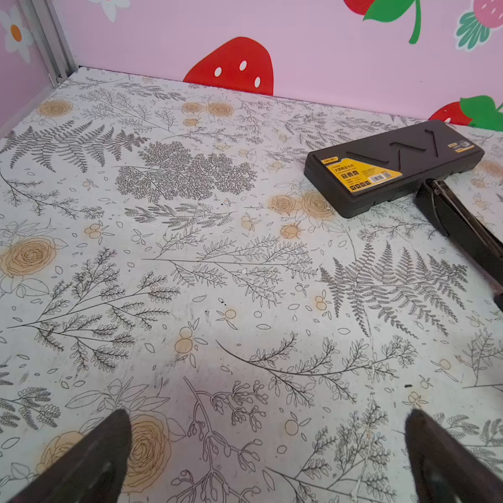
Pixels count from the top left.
The black case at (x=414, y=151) lies at roughly 36.4cm from the camera.
The side of the gripper that the black case is on is the right.
